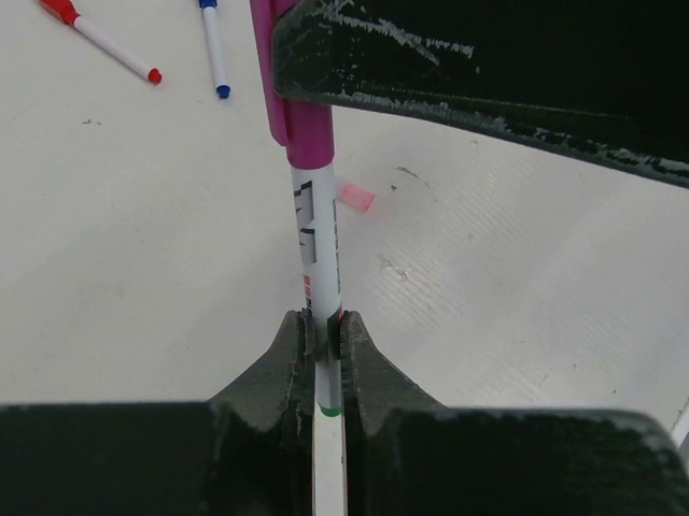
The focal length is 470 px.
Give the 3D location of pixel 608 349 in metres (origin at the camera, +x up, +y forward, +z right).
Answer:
(-0.060, 0.302, 0.171)

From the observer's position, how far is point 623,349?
30.3 centimetres

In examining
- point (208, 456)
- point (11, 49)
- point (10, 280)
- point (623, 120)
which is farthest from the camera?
point (11, 49)

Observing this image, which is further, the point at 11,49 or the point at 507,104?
the point at 11,49

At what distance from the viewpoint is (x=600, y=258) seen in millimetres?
321

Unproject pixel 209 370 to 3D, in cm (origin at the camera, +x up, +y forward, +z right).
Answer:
(-6.5, 26.9, -7.8)

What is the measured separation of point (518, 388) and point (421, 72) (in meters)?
0.253

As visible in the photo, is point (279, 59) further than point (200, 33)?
No

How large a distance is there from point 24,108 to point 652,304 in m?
0.439

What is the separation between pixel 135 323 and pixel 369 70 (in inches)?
9.41

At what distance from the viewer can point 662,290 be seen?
0.320m

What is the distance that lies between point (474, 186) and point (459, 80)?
0.837 feet

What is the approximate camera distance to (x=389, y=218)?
31.1 centimetres

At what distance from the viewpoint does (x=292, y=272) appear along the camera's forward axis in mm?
292

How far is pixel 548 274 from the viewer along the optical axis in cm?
31.2

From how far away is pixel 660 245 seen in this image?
33.0 centimetres

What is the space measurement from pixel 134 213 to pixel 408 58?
0.835 feet

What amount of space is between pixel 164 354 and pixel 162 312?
0.98 inches

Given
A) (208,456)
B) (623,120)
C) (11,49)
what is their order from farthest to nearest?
(11,49)
(623,120)
(208,456)

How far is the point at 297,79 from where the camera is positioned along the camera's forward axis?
87mm

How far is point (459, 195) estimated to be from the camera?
322 mm

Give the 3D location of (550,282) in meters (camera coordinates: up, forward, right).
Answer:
(-0.016, 0.311, 0.137)

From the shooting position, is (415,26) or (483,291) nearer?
(415,26)
